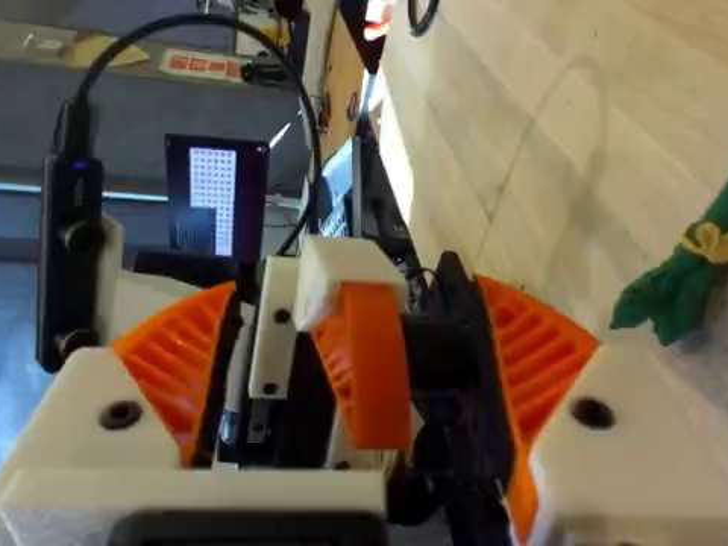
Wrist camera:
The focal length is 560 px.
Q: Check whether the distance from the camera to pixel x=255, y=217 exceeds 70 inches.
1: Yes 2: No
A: 1: Yes
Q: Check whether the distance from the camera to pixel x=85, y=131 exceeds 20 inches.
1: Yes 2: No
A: 2: No
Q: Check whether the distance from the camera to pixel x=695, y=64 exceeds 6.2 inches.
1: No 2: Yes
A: 2: Yes
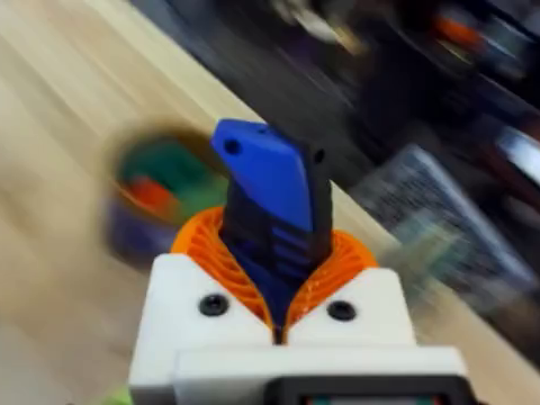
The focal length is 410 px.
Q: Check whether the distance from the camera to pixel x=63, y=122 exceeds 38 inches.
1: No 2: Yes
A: 1: No
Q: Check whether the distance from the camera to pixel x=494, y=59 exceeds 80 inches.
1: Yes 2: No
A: 1: Yes
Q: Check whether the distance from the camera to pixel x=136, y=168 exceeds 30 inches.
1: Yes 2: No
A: 2: No
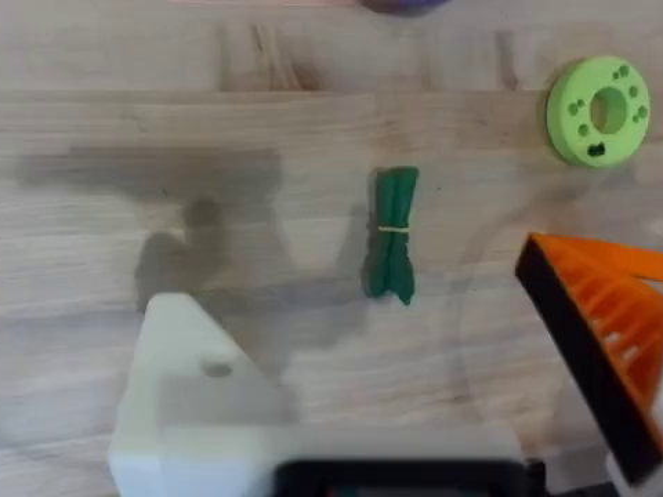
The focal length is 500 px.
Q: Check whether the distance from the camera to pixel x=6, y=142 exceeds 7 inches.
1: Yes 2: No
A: 1: Yes
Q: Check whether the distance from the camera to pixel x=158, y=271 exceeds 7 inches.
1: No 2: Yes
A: 2: Yes
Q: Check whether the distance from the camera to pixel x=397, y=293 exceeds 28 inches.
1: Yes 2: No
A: 2: No
